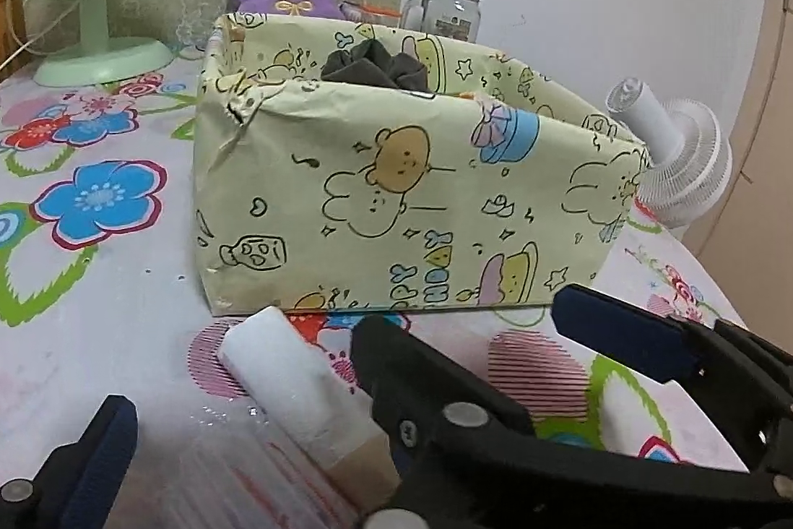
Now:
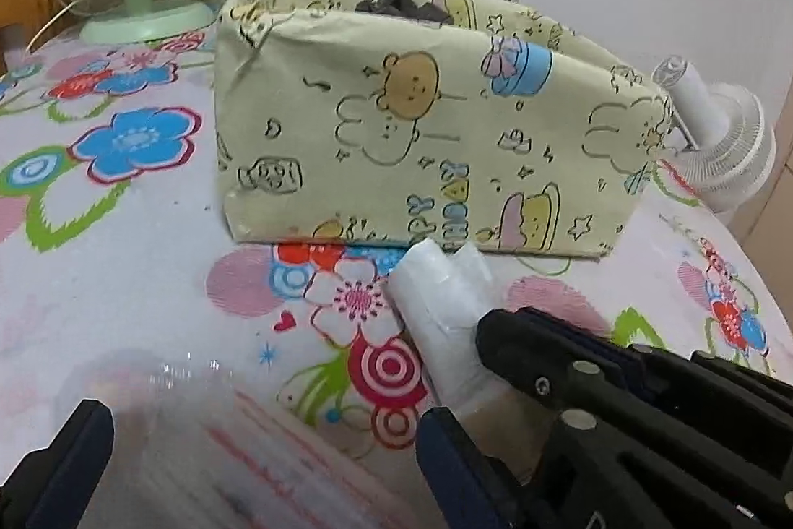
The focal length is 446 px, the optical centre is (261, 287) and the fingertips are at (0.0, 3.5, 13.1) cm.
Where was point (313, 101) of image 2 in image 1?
[301, 178]
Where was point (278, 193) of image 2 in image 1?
[261, 269]
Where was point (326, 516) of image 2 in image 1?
out of view
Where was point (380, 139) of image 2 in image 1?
[367, 213]
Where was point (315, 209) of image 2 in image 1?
[298, 283]
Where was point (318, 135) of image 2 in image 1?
[305, 212]
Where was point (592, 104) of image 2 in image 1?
[574, 164]
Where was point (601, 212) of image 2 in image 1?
[576, 263]
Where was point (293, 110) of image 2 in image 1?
[280, 187]
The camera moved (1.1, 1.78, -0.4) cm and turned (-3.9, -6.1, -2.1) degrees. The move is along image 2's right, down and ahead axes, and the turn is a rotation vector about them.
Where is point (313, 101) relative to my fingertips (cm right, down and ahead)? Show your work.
In image 1: (301, 178)
Lens distortion: too large to triangulate
Depth by eye ~ 13.5 cm
Right of the camera ~ 1.7 cm
Down from the camera ~ -6.0 cm
From the fingertips = (right, down, depth) - fingertips = (1.7, -6.0, 13.5) - (0.0, 3.5, 13.1) = (1.7, -9.5, 0.4) cm
Between the fingers? no
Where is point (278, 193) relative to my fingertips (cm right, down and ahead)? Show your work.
In image 1: (261, 269)
Lens distortion: small
Corrected for the turn = (261, 269) rotated by (3.9, 6.1, 2.1) degrees = (310, 239)
Disparity in y = 239 - 193 = 46 px
Pixels from centre = 239 - 287 = -48 px
Depth = (focal length * move down - pixels from centre * move ahead) / disparity = (446 * 1.78 - (-48) * (-0.4)) / 46 = (793.88 - 19.2) / 46 = 774.68 / 46 = 16.8 cm
Right of the camera = (x - centre x) * depth / focal length = (278 - 261) * 16.8 / 446 = 0.6 cm
Down from the camera = (y - centre y) * depth / focal length = (193 - 287) * 16.8 / 446 = -3.5 cm
From the fingertips = (right, down, depth) - fingertips = (0.6, -3.5, 16.8) - (0.0, 3.5, 13.1) = (0.6, -7.0, 3.7) cm
Between the fingers? no
